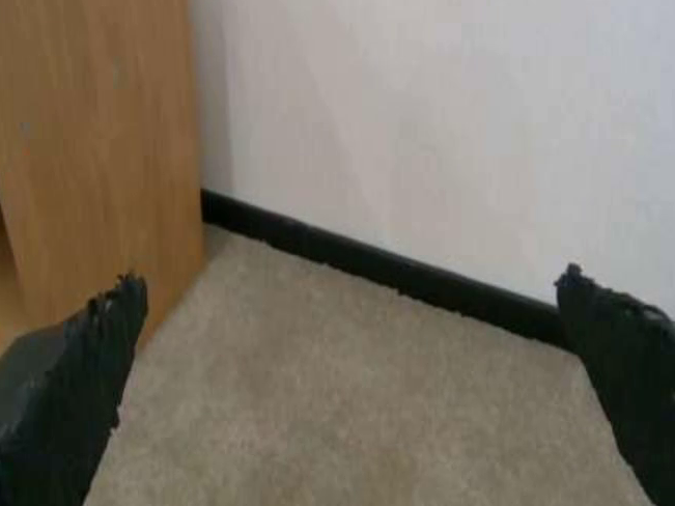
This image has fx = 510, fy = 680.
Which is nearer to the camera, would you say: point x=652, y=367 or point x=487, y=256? point x=652, y=367
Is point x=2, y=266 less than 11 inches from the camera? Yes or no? no
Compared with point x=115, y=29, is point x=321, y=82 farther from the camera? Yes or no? yes
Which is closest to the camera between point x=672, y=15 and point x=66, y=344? point x=66, y=344
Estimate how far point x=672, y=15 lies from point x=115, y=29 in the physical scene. 23.0 inches
